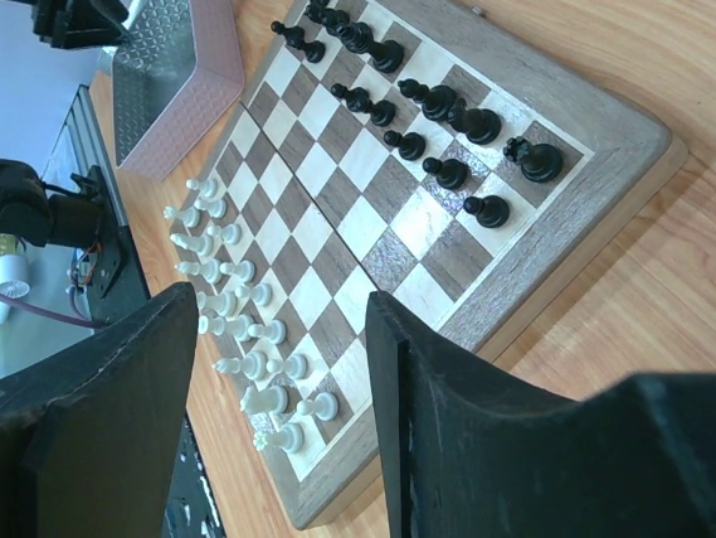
Input: From fingertips to the board at (x=355, y=228), what's the distance?
Output: 180 millimeters
